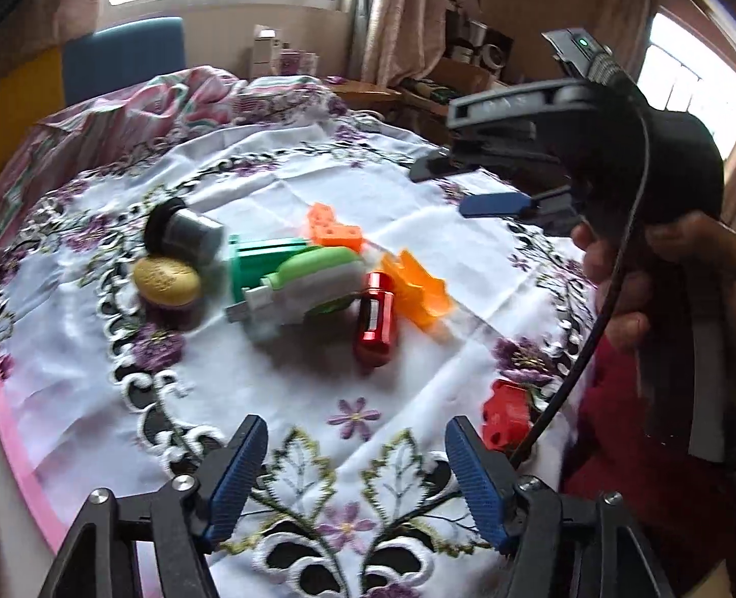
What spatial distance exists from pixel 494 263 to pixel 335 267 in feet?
0.641

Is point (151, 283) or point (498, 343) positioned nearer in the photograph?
point (151, 283)

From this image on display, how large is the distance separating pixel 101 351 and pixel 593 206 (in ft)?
1.026

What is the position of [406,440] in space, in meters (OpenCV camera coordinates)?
(0.023, 0.079, 0.162)

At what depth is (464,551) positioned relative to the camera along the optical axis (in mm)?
119

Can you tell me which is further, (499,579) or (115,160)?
(115,160)

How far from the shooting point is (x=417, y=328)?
0.225 m

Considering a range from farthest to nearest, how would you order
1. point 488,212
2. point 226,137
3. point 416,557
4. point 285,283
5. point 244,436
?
point 226,137 > point 488,212 > point 285,283 > point 416,557 > point 244,436

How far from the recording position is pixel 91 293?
196 mm

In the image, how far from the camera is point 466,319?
0.785 feet

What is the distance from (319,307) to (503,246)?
24.9cm

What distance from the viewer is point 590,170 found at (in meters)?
0.114

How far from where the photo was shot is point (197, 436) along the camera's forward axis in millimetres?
143

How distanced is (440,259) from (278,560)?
0.274 m

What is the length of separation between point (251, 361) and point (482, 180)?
18.81 inches

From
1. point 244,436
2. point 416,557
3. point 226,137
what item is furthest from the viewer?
point 226,137

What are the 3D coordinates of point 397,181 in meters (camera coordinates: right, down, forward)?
(0.041, -0.162, 0.409)

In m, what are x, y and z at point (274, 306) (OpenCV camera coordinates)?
(-0.056, 0.004, 0.181)

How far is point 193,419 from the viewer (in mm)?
150

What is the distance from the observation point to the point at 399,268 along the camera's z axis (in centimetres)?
23.8

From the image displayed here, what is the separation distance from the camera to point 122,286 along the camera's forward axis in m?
0.208

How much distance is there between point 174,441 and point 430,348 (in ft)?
0.577
